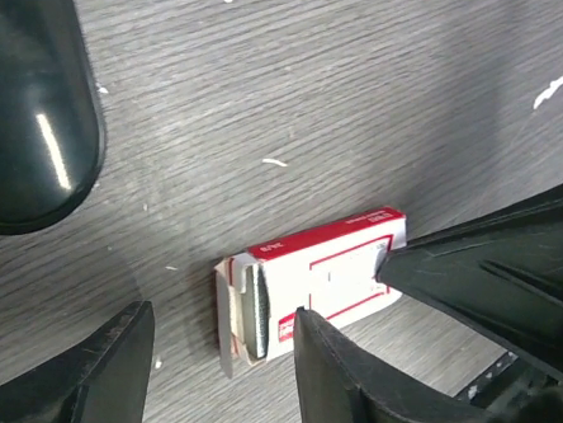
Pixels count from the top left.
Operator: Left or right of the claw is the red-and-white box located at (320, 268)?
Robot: I'd say right.
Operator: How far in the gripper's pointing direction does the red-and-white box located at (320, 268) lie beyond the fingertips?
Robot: 1.0 in.
